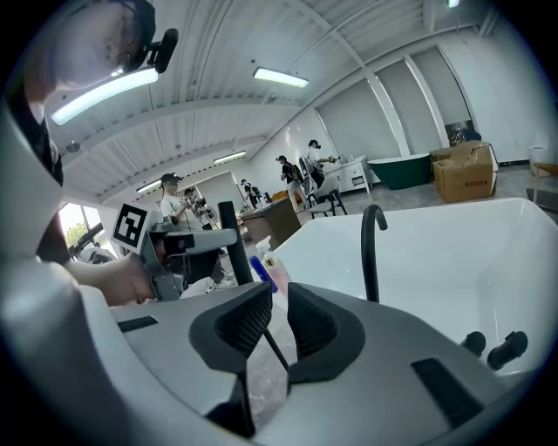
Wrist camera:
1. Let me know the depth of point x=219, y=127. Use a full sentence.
The depth of point x=219, y=127 is 2.68 metres.
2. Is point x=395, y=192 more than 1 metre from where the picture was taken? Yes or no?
yes
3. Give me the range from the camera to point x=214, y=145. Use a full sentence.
The distance from the camera to point x=214, y=145 is 3.44 metres.
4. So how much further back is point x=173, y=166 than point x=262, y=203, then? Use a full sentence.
In this image, point x=173, y=166 is behind point x=262, y=203 by roughly 1.23 metres.
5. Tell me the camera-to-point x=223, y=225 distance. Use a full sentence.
Point x=223, y=225 is at a depth of 0.19 metres.
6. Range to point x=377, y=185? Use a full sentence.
In this image, the depth of point x=377, y=185 is roughly 2.73 metres.
